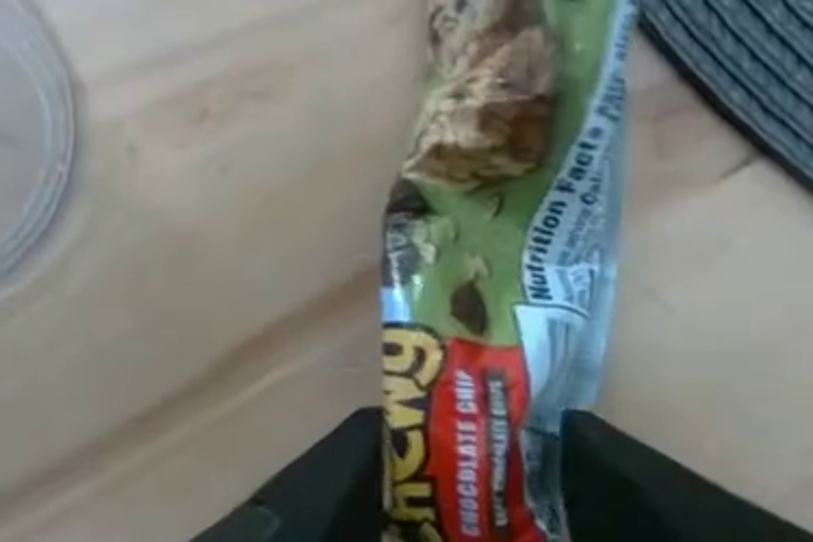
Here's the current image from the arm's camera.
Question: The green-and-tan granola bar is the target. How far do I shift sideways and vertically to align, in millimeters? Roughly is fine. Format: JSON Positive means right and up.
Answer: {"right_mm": 3, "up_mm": 25}

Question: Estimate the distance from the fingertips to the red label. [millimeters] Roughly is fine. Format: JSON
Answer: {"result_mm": 17}

